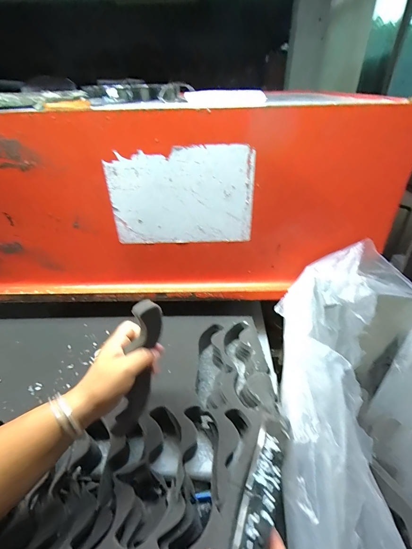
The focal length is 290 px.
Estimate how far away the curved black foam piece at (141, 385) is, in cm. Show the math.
Endpoints: (150, 300), (125, 435)
True size ~ 18.5 cm
Size in pixels = sqrt((150 - 125)**2 + (435 - 300)**2) = 137 px
Depth = focal length * true size / size in pixels = 290 * 18.5 / 137 = 39.2 cm
